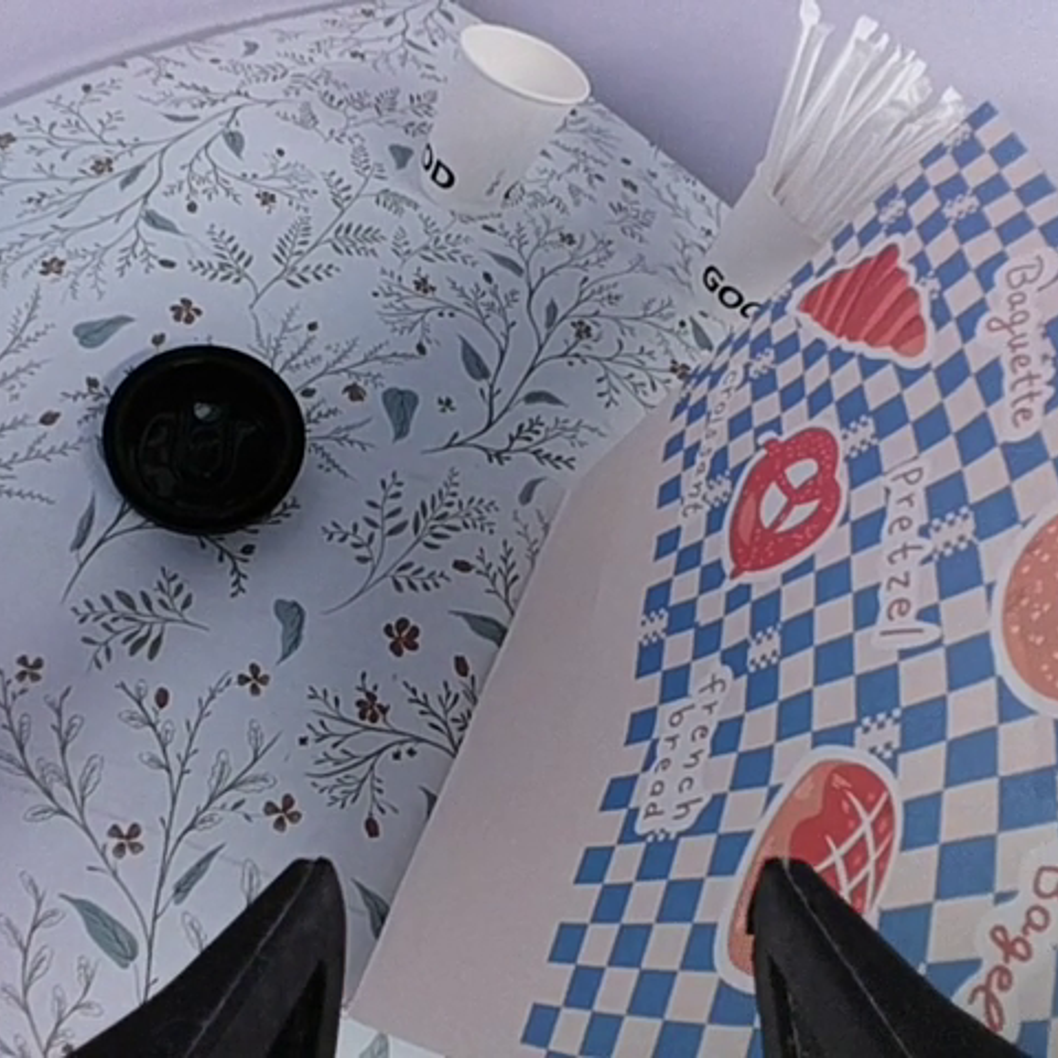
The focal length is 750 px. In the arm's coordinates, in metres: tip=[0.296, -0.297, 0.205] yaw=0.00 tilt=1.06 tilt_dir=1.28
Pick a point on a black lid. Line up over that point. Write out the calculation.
Black lid: at (203, 424)
Going straight down, the gripper lands at: (310, 905)
Error right in the picture ≈ -0.077 m
Error up in the picture ≈ 0.195 m
Picture right, in the arm's axes = (cos(yaw), sin(yaw)) = (cos(0.00), sin(0.00)) = (1.000, 0.000)
Picture up, in the arm's axes = (-sin(yaw), cos(yaw)) = (0.000, 1.000)
Move = error right × picture right + error up × picture up = -0.077 × (1.000, 0.000) + 0.195 × (0.000, 1.000) = (-0.077, 0.195) m
New position = tip + move = (0.296, -0.297) + (-0.077, 0.195) = (0.219, -0.102) m
Distance to move = √((-0.077)² + 0.195²) = 0.210 m
Lined up to begin with (within 0.02 m)? 0.210 ≥ 0.02, so no
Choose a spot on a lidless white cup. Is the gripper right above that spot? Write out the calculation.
Lidless white cup: at (512, 89)
Going straight down, the gripper lands at: (310, 905)
Error right in the picture ≈ 0.024 m
Error up in the picture ≈ 0.404 m
Picture right, in the arm's axes = (cos(yaw), sin(yaw)) = (cos(0.00), sin(0.00)) = (1.000, 0.000)
Picture up, in the arm's axes = (-sin(yaw), cos(yaw)) = (0.000, 1.000)
Move = error right × picture right + error up × picture up = 0.024 × (1.000, 0.000) + 0.404 × (0.000, 1.000) = (0.024, 0.404) m
New position = tip + move = (0.296, -0.297) + (0.024, 0.404) = (0.320, 0.107) m
Distance to move = √(0.024² + 0.404²) = 0.405 m
Lined up (within 0.02 m)? 0.405 ≥ 0.02, so no
